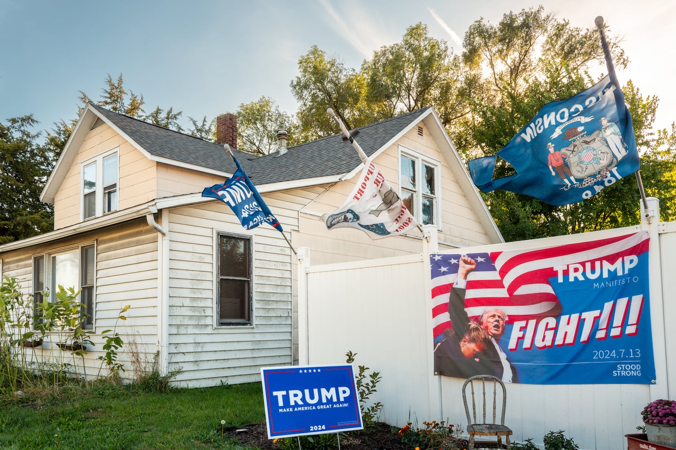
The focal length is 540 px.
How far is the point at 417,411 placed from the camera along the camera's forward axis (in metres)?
5.99

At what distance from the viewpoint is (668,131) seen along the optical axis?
825 inches

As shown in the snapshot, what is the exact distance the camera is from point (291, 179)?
11.7 metres

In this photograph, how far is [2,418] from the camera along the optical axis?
6.76 meters

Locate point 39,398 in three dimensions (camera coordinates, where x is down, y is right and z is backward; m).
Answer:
(2.58, -4.45, -7.98)

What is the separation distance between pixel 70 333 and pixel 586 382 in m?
9.69

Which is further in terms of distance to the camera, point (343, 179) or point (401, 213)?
point (343, 179)

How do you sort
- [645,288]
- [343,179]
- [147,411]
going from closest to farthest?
[645,288]
[147,411]
[343,179]

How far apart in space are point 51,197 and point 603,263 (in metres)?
13.3

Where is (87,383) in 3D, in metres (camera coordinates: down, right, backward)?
(2.62, -4.16, -8.90)

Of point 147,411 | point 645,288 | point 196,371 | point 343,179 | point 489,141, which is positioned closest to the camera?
point 645,288

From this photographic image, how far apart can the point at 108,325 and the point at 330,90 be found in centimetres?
2084

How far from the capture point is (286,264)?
10719 millimetres

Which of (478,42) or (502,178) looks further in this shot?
(478,42)

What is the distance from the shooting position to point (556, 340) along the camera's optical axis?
504 cm

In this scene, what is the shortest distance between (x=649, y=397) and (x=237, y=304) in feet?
23.0

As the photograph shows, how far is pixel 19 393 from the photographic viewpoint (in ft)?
26.7

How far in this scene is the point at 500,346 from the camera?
5.36 metres

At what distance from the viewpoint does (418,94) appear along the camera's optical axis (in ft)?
87.3

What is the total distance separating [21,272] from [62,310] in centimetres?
546

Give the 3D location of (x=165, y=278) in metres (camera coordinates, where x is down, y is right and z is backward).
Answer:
(0.88, -2.83, -8.79)

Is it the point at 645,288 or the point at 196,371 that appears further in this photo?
the point at 196,371

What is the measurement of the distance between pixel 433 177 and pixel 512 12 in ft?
50.7
